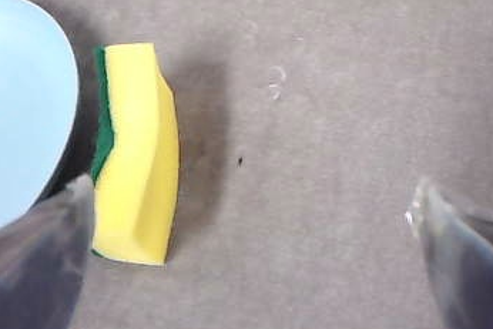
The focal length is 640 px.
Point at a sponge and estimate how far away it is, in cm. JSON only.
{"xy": [137, 155], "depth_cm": 30.2}
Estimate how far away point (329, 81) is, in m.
0.363
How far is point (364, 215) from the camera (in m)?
0.322
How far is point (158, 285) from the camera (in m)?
0.330
